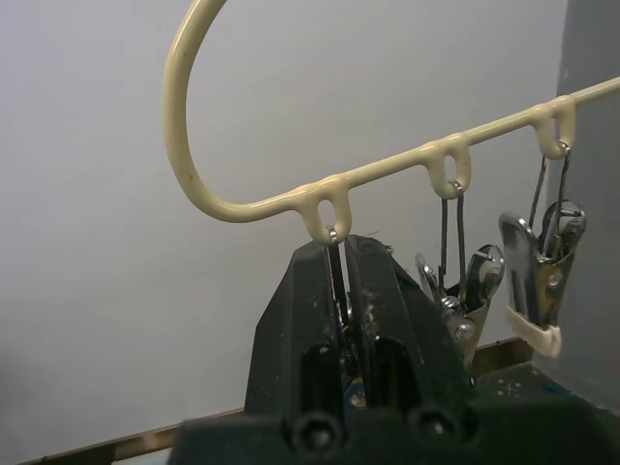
measured depth of pixel (385, 273): 79 mm
estimated depth of pixel (387, 289): 75 mm
est. distance pixel (260, 212) to pixel (319, 232): 17 mm
estimated depth of pixel (319, 232): 102 mm
